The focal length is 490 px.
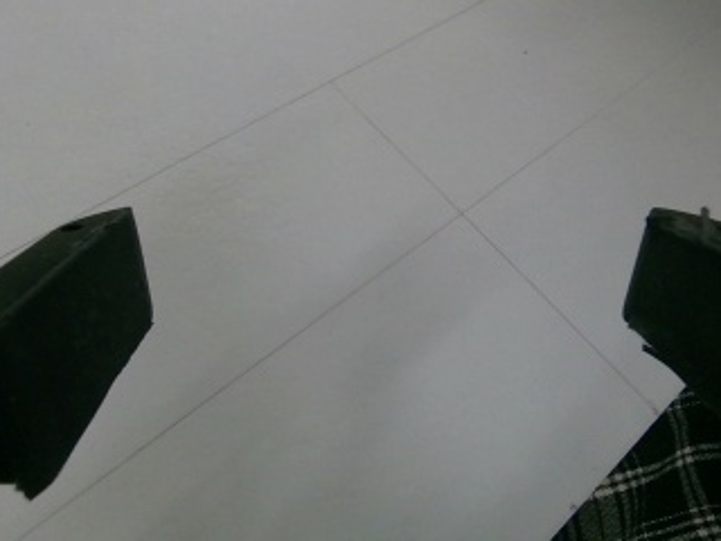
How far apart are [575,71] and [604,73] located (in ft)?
0.052

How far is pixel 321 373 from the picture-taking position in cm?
17.4

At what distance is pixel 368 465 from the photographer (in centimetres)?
16.2

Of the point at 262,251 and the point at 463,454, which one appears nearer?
the point at 463,454

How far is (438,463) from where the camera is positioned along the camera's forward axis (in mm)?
165

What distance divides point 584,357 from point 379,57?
17.0 cm

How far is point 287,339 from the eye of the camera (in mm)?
178

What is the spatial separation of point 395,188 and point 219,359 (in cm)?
10.1

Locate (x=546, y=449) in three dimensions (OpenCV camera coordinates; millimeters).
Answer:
(65, 63, 171)

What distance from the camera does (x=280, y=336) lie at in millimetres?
178

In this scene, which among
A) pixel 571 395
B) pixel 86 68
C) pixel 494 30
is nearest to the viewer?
pixel 571 395

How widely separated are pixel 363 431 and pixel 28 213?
155mm

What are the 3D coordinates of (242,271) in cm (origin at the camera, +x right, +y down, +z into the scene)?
(-4.6, 0.0, 18.8)

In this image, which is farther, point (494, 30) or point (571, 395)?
point (494, 30)

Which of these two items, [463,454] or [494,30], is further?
[494,30]

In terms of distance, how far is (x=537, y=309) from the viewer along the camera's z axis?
0.194 meters

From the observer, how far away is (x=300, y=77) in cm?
23.4

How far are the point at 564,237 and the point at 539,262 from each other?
0.018 meters

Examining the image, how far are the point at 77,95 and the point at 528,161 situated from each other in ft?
0.678

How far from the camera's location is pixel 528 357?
0.185 meters

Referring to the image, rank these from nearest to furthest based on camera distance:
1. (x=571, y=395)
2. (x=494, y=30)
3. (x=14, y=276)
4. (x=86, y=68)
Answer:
(x=14, y=276) → (x=571, y=395) → (x=86, y=68) → (x=494, y=30)

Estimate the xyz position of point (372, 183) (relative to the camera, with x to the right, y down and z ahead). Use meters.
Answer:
(0.005, -0.038, 0.211)

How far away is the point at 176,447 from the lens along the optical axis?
15.8cm
